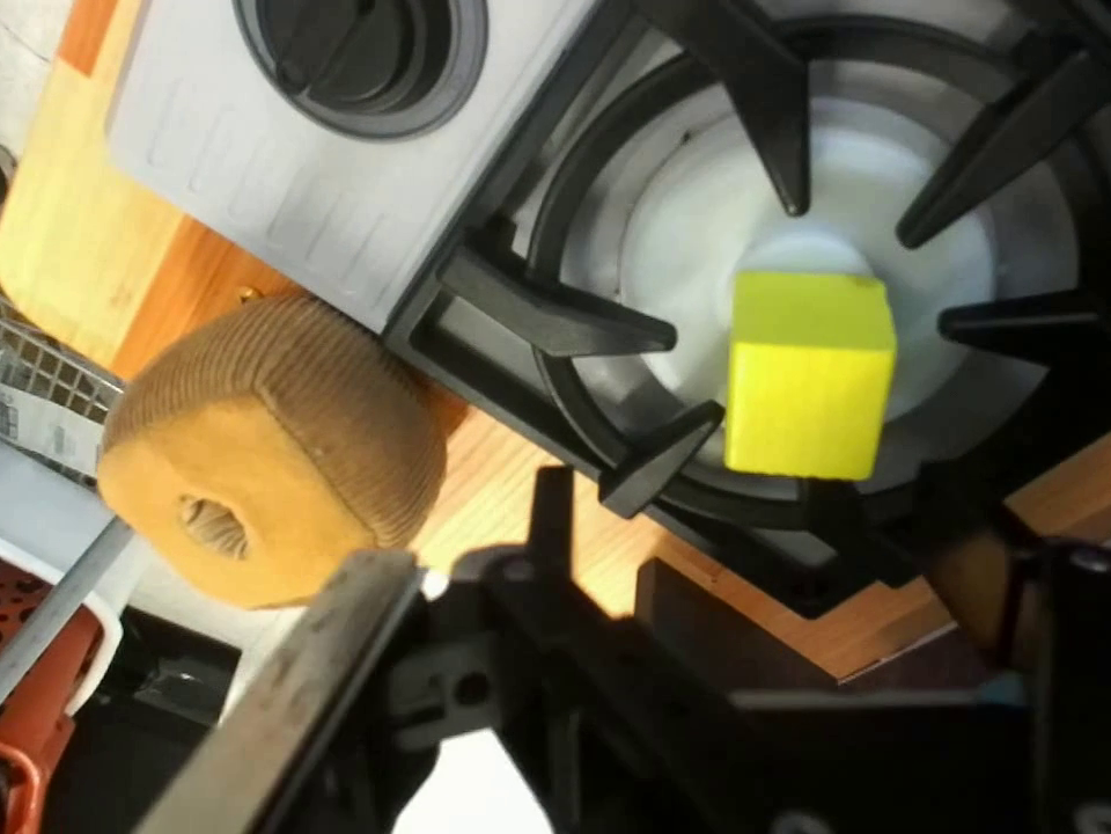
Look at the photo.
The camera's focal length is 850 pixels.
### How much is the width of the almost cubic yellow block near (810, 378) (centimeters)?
Approximately 2.8 centimeters.

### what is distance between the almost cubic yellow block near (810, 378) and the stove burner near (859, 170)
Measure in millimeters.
~39 millimeters

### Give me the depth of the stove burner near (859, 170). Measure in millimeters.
Roughly 153 millimeters.

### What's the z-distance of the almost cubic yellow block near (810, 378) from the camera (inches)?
About 5.8 inches.

